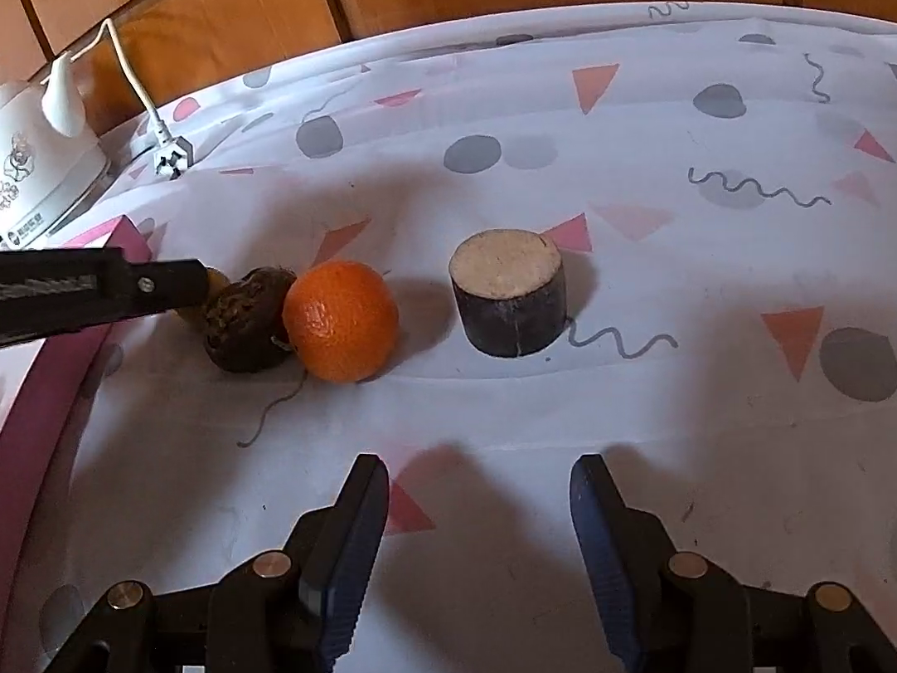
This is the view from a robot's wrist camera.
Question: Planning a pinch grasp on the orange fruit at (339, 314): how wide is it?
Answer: Around 3.4 cm.

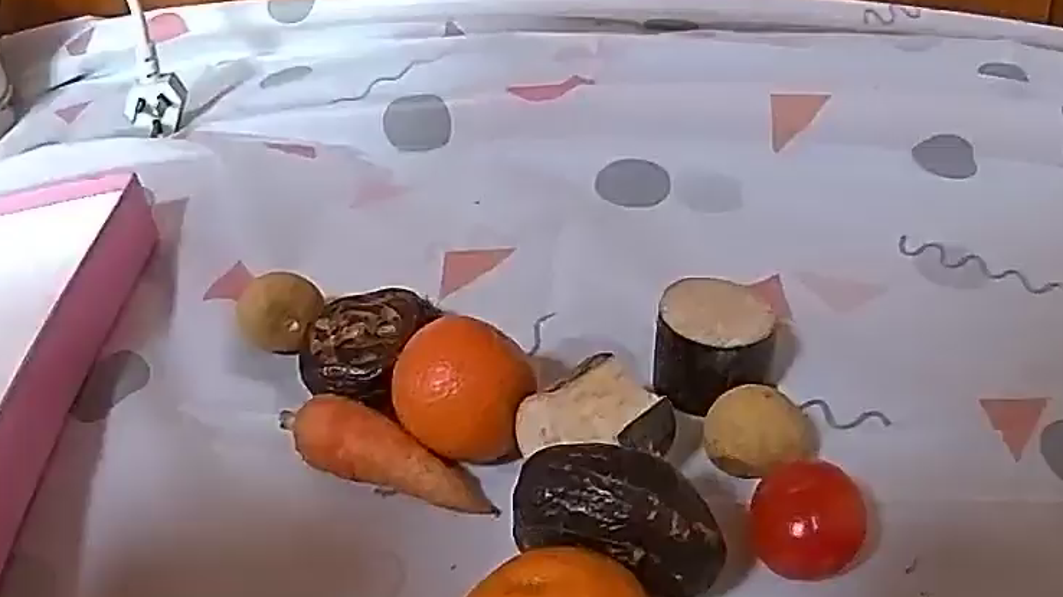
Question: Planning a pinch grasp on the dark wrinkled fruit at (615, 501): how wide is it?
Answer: Around 2.3 cm.

